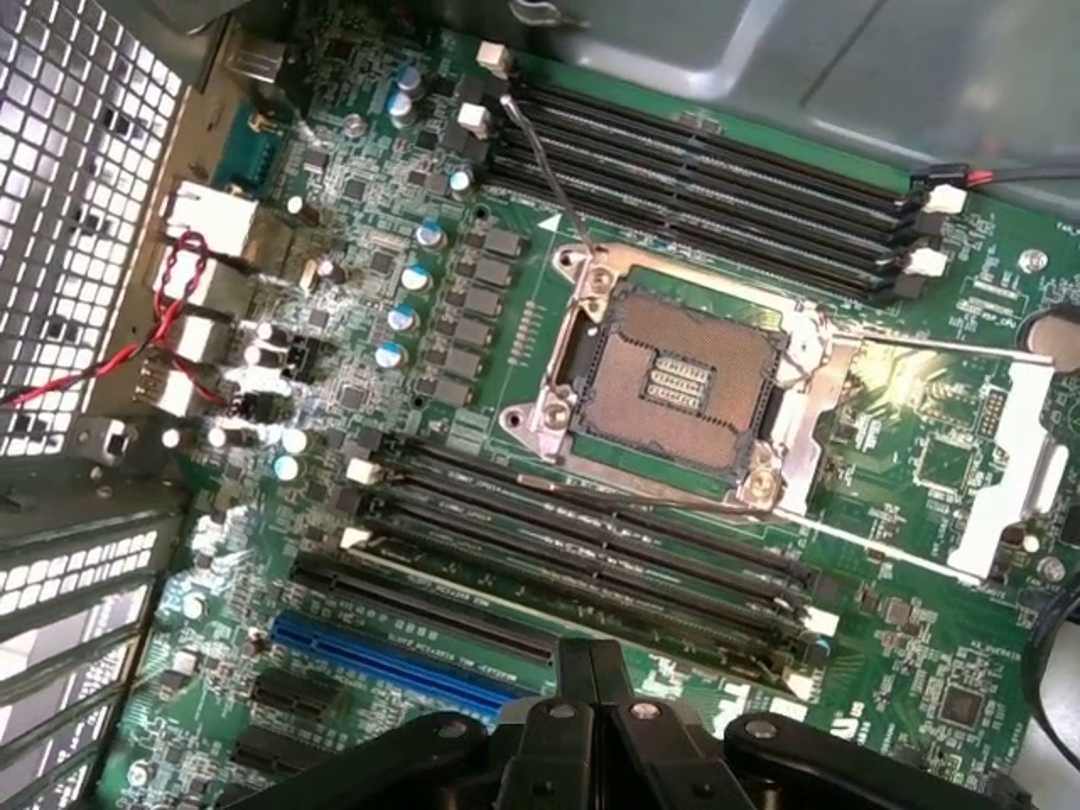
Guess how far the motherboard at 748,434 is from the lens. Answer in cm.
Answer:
21.6cm
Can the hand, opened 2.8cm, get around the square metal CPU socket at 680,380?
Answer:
No
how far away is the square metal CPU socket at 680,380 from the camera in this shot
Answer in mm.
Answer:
219mm
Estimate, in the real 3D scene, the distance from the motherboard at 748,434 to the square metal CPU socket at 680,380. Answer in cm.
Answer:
2.8cm
